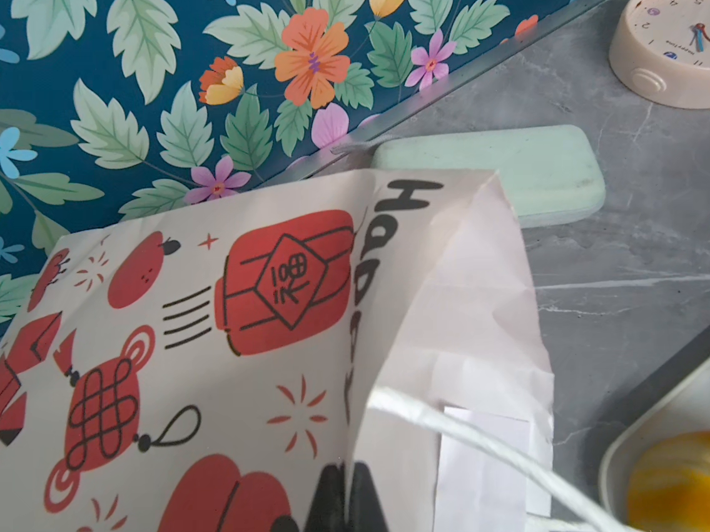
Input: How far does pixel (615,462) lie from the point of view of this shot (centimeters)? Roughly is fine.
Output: about 25 cm
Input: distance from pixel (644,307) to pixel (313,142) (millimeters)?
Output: about 305 mm
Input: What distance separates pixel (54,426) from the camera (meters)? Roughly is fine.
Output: about 0.16 m
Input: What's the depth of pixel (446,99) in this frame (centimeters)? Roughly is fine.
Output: about 41 cm
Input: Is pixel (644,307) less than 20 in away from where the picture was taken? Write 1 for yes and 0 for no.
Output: 1
